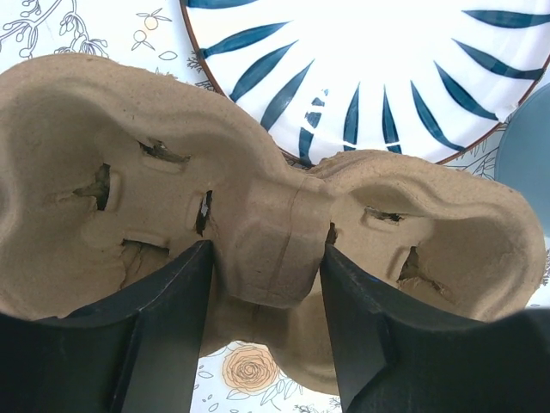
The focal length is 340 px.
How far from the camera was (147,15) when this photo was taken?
0.172 m

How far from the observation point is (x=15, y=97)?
0.098 meters

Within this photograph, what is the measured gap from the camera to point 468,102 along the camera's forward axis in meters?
0.190

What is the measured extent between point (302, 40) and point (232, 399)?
0.233m

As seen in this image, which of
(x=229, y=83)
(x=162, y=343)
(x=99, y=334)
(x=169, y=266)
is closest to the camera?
(x=99, y=334)

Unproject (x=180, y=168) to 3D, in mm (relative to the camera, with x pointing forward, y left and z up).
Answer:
(136, 36, 17)

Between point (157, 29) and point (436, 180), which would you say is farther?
point (157, 29)

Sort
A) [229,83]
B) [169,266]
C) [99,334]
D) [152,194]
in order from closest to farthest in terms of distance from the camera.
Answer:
[99,334] < [169,266] < [152,194] < [229,83]

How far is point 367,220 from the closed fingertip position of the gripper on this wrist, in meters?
0.049

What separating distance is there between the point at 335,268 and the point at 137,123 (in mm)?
81

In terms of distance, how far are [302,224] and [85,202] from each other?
0.091 meters

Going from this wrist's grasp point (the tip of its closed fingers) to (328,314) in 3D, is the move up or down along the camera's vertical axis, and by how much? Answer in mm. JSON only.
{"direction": "down", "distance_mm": 21}

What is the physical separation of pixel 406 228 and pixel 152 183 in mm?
117

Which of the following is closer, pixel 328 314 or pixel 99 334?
pixel 99 334

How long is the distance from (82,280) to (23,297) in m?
0.021

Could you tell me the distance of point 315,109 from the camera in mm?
185

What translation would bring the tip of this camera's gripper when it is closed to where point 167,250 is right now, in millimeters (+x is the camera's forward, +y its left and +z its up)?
(4, 45, -1)

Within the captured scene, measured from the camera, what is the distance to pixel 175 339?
0.093 metres

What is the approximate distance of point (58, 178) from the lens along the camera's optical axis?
125mm

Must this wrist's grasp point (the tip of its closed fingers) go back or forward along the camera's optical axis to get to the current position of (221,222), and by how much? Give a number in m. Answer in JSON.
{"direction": "back", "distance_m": 0.018}

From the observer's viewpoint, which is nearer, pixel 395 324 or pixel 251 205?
pixel 395 324

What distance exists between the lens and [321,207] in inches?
4.58

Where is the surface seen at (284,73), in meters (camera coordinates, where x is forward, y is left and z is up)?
(0.179, -0.008, 0.072)

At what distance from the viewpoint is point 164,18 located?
17.3 centimetres

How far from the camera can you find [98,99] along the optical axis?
103 mm

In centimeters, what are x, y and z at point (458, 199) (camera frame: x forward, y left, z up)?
(12.2, -6.9, 0.4)

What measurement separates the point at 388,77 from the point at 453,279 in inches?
4.40
